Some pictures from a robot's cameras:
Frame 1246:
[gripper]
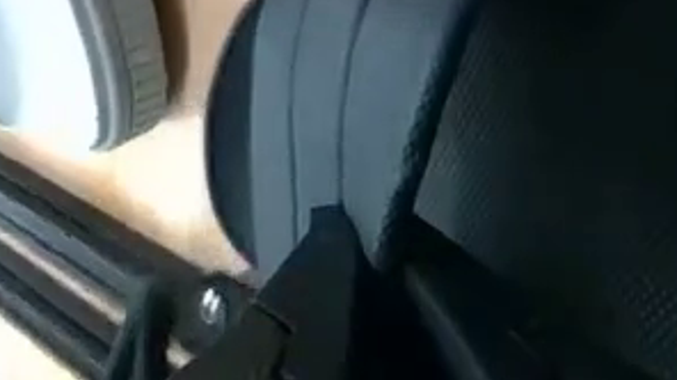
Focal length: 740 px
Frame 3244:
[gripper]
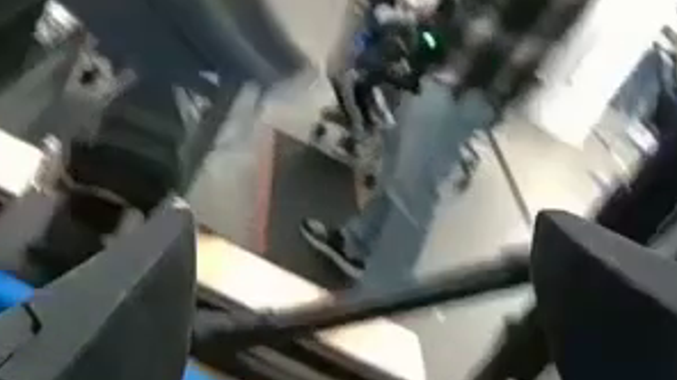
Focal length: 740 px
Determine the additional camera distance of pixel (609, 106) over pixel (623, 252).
Pixel (609, 106) is farther by 462.5cm.
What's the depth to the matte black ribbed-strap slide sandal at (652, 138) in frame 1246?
Close to 12.3cm.
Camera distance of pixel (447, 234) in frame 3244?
I'd say 367.0cm.
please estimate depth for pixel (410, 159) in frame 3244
About 228.9cm from the camera.
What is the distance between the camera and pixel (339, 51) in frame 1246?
Its depth is about 10.8cm.
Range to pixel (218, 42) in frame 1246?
Around 20.4cm.
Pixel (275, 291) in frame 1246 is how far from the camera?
About 7.7cm.
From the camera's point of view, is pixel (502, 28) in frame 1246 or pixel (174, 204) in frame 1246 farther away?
Looks like pixel (174, 204) in frame 1246.
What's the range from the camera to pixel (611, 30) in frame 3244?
Roughly 452.1cm from the viewpoint.
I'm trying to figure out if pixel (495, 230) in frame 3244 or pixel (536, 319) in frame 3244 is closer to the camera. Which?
Pixel (536, 319) in frame 3244 sits closer.
